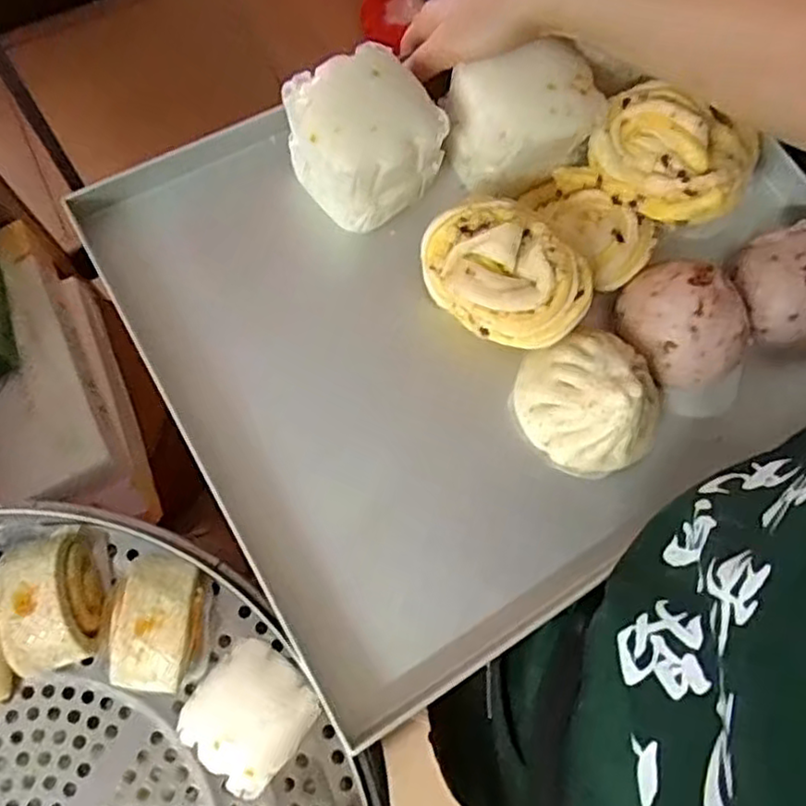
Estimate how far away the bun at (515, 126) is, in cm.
45.2
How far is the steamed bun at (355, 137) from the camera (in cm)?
43.4
